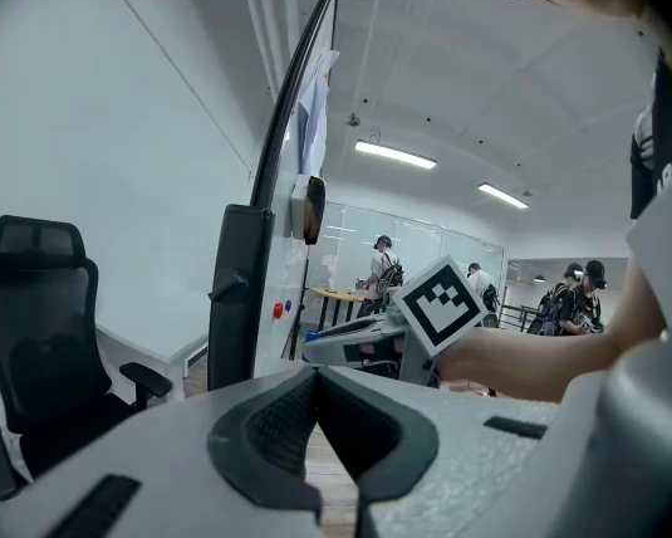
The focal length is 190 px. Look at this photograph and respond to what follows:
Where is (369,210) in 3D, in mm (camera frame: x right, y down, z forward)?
(648, -1099, 3514)

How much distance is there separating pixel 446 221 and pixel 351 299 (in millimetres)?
2662

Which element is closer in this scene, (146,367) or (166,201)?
(146,367)

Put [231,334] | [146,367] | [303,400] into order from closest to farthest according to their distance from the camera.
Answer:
1. [303,400]
2. [231,334]
3. [146,367]

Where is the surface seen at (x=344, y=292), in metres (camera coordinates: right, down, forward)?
(0.158, 0.408, 3.324)

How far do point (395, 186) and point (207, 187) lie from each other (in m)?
3.296

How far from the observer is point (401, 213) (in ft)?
11.777

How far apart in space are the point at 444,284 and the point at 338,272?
3.265 m

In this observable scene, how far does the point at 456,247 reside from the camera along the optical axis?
3.738 m

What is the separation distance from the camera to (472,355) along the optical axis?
6.34 inches

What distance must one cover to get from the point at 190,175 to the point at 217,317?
1.536 m

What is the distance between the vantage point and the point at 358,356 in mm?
186

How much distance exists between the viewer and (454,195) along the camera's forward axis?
3694 mm

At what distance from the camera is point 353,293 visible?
3275 millimetres

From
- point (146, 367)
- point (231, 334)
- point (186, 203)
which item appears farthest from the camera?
point (186, 203)

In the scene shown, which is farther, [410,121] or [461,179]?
[461,179]

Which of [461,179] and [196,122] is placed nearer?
[196,122]

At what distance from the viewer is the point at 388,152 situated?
7.941 feet

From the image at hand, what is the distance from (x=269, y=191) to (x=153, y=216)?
125.5cm

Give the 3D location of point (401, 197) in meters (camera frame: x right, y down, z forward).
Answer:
(1.299, -1.392, 3.588)

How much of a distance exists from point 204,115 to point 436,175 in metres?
3.982

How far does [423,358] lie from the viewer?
0.518ft

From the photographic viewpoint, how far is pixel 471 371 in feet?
0.531
